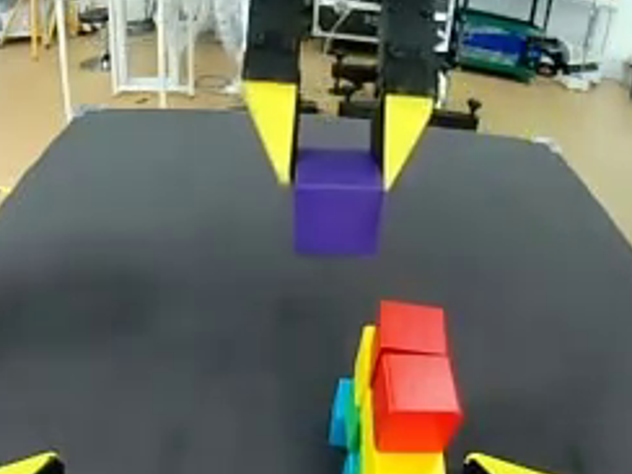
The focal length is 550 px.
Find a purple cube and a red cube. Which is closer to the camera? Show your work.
Purple cube: pixel (338, 185), depth ≈ 18.5 cm
Red cube: pixel (413, 392), depth ≈ 20.7 cm
Depths: 18.5 < 20.7
Answer: purple cube
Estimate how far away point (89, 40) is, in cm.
379.2
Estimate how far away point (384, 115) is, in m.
0.195
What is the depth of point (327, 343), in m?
0.393
